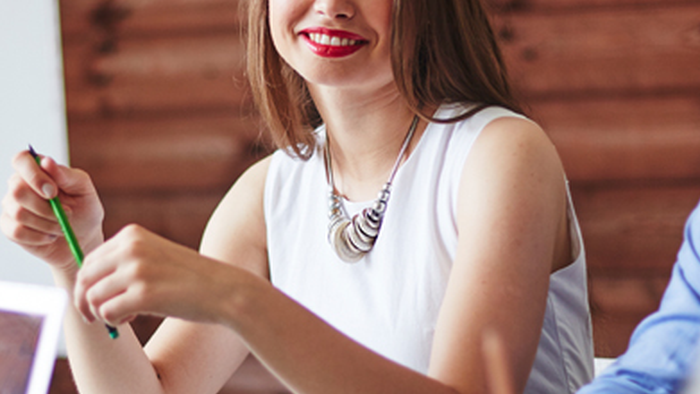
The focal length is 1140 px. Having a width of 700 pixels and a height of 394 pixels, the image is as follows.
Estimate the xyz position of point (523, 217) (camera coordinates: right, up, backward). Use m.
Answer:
(0.21, -0.02, -1.37)

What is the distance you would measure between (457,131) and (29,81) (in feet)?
4.33

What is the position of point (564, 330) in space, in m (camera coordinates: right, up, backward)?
(0.28, -0.18, -1.52)

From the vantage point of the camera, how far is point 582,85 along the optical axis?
255 cm

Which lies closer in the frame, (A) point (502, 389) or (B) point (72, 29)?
(A) point (502, 389)

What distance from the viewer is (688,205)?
251 cm

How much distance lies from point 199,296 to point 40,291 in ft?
0.68

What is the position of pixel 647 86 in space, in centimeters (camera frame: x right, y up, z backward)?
(65, 24, -251)

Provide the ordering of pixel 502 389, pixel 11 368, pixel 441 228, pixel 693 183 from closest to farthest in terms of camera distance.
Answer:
pixel 502 389
pixel 11 368
pixel 441 228
pixel 693 183

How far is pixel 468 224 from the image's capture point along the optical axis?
1.41 m

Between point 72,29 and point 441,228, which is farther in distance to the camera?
point 72,29

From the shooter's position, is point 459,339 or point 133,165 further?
point 133,165

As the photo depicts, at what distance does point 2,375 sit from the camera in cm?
115

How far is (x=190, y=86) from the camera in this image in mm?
2798

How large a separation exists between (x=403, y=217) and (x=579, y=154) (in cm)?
110

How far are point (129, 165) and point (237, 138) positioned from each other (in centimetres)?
29

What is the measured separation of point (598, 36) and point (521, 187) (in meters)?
1.24

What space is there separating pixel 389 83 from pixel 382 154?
0.10 meters

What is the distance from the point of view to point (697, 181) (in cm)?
251

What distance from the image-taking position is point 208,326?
153 centimetres

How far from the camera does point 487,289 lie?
51.6 inches

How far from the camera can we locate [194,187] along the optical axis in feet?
9.28

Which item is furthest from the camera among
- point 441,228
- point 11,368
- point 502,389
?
point 441,228
